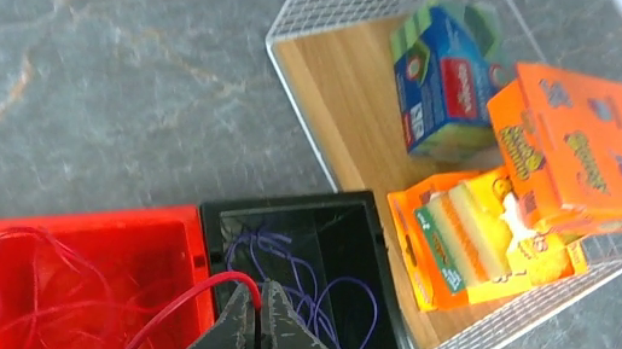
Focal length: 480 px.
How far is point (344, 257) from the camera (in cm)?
34.4
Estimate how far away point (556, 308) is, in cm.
34.2
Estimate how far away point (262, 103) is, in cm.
40.3
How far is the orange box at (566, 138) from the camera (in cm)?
32.2
